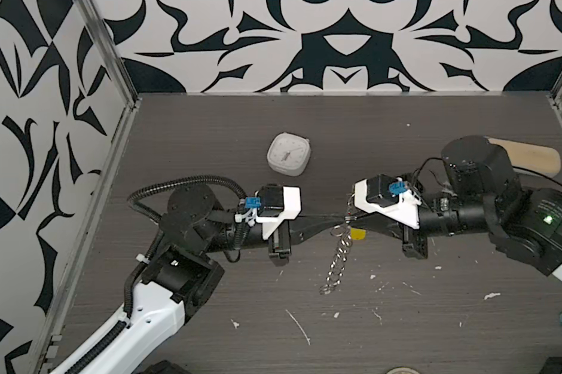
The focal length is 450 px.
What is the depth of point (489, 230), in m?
0.51
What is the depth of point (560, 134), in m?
1.18
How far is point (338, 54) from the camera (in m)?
1.18
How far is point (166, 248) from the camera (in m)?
0.60
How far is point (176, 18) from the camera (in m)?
1.09
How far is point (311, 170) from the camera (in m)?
1.08
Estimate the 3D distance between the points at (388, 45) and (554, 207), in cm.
74.4
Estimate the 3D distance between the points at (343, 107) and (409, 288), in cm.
52.4
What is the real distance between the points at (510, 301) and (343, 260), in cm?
45.1
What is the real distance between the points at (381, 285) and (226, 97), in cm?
64.8
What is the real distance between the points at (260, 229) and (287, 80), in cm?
71.4
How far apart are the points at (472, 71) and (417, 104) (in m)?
0.17
